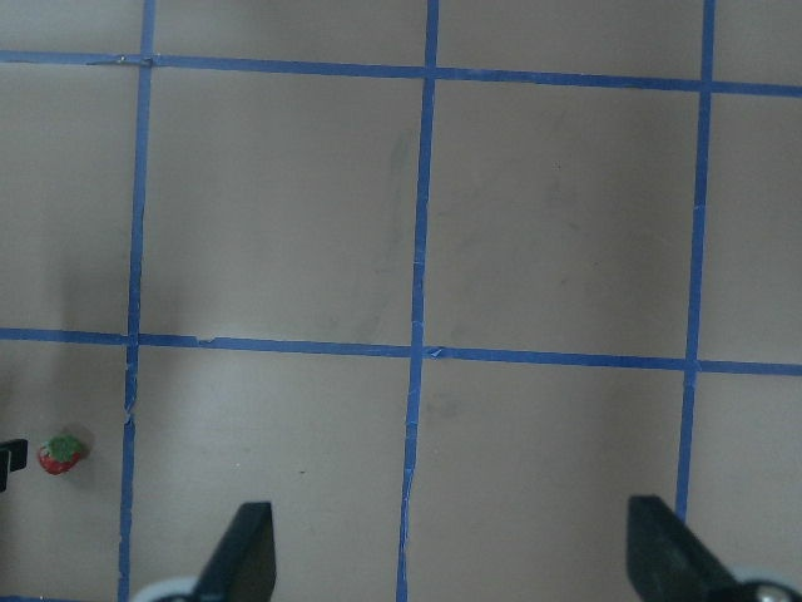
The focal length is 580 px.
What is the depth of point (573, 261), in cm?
49.9
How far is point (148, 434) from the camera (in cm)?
50.3
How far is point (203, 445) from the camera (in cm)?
50.4
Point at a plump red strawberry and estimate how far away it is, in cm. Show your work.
Pixel: (63, 452)
Edge pixels: (50, 440), (71, 467)
Span in pixels = √((71 − 50)² + (467 − 440)²) = 34 px
Real span ≈ 2.8 cm
Distance from the camera = focal length × real span ÷ span in pixels = 580 × 2.8 ÷ 34 = 47.8 cm
